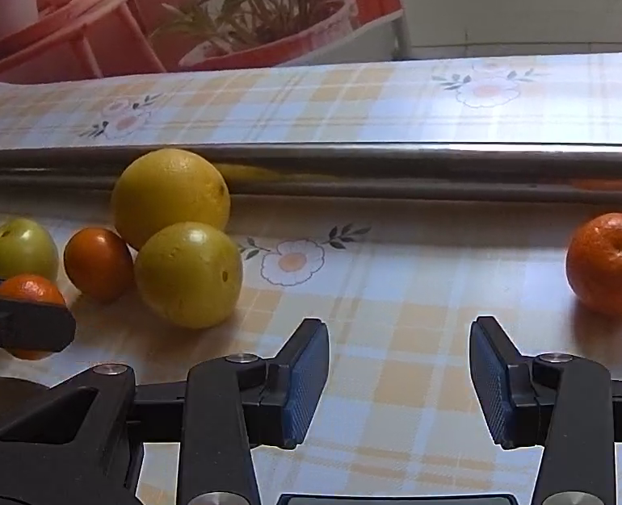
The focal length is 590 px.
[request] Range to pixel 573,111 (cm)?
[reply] ~32.2 cm.
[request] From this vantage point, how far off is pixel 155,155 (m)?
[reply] ~0.294 m.
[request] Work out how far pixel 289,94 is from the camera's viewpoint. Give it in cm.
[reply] ~41.8 cm.
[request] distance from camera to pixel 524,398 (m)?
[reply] ~0.095 m.
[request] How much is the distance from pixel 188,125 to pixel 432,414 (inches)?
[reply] ~11.3 in.
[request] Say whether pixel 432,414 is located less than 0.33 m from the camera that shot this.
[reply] Yes.
